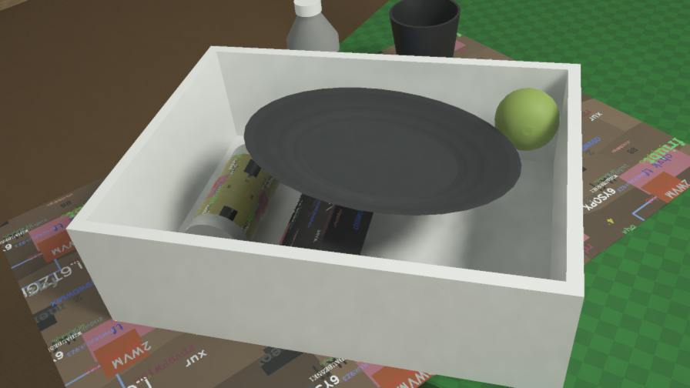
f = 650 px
Less than 300 mm from the camera: is that where the plate seen at (x=382, y=151) is? -> no
Give the depth of point (x=397, y=290) relative to the camera. (Unit: mm) -> 479 mm
Who is nearer to the camera, point (x=65, y=48) or point (x=540, y=288)? -> point (x=540, y=288)
Find the difference in distance from the camera, point (x=239, y=143) versus point (x=420, y=124). (Unit: mm) -> 141 mm
Estimate the camera's range to point (x=301, y=187). (Unit: mm) -> 507 mm
What distance is point (x=72, y=284) from the camera at? (Unit: mm) -> 650 mm
